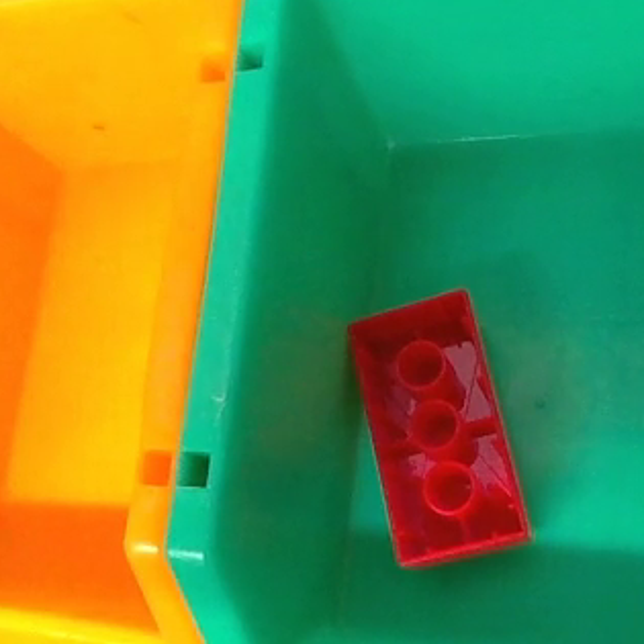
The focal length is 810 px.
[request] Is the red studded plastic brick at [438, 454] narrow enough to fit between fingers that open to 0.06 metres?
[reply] Yes
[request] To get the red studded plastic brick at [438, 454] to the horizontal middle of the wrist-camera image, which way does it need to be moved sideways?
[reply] left
